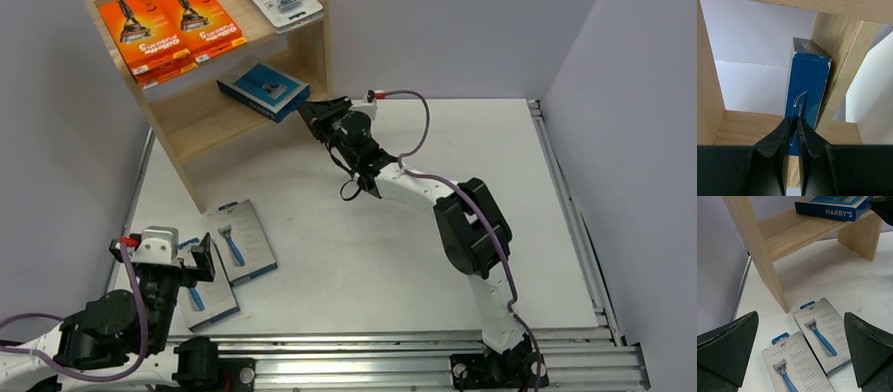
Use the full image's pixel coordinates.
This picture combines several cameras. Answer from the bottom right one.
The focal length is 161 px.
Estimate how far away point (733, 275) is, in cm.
63.7
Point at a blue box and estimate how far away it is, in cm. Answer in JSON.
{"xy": [834, 206], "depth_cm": 40.5}
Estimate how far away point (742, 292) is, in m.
0.608
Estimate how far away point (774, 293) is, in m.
0.497
